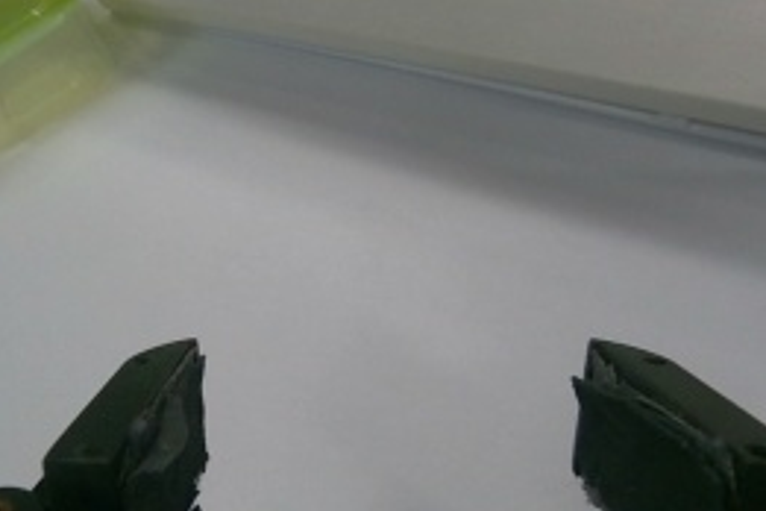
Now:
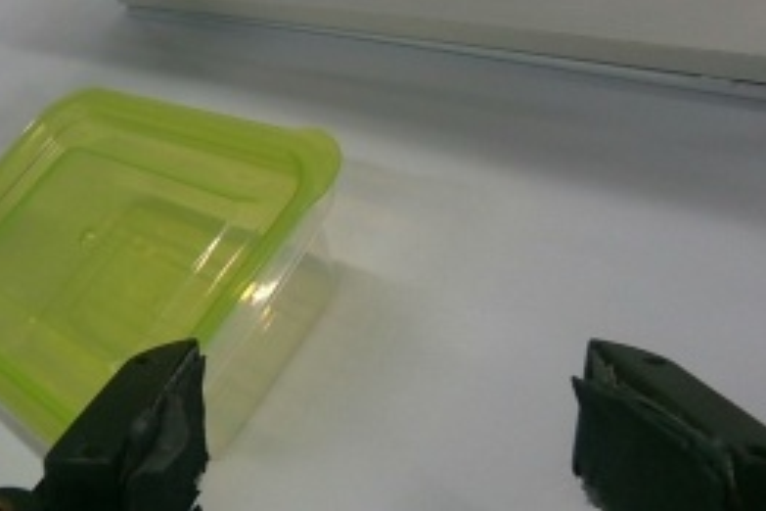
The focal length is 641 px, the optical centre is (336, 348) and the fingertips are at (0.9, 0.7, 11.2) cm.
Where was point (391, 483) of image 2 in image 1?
[369, 490]
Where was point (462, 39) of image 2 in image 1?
[434, 65]
